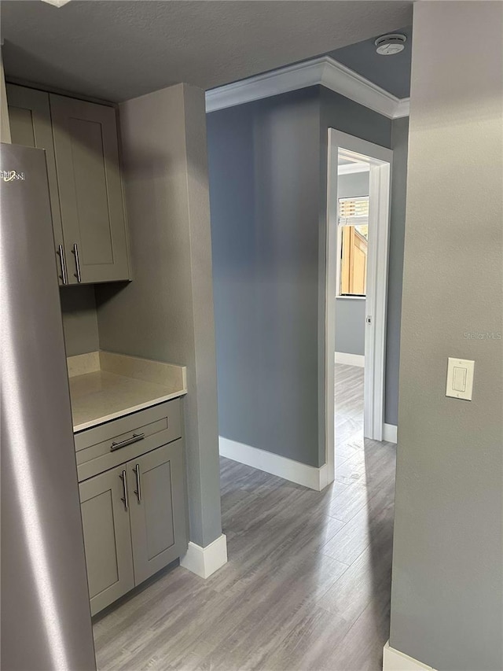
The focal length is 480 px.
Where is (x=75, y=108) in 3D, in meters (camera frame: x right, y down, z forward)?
(-0.77, -0.99, 2.09)

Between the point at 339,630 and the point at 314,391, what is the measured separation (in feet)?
4.44

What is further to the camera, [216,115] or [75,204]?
[216,115]

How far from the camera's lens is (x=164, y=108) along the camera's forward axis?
6.86ft

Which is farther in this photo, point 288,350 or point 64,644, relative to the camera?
point 288,350

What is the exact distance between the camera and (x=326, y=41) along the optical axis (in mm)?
1643

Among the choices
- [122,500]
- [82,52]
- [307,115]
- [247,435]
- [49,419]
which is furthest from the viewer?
[247,435]

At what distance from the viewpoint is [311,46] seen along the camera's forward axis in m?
1.68

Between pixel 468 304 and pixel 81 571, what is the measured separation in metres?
1.40

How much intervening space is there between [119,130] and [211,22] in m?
0.95

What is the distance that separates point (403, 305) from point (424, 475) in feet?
1.87

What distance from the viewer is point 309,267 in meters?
2.91

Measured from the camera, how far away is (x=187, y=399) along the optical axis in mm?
2244

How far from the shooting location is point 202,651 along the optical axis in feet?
6.31

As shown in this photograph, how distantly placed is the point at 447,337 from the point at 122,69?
156 centimetres

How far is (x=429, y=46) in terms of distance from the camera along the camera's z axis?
4.52 ft

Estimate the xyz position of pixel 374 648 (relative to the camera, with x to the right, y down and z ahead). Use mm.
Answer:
(495, 1260, 1915)

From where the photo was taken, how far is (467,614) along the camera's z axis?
1553 mm

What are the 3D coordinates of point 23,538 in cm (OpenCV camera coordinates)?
(-61, 54, 127)

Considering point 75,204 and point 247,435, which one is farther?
point 247,435

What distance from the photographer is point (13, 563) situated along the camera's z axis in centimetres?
126

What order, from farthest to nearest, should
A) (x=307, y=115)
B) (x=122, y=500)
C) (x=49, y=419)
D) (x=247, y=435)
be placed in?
1. (x=247, y=435)
2. (x=307, y=115)
3. (x=122, y=500)
4. (x=49, y=419)

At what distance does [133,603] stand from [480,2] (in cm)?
258
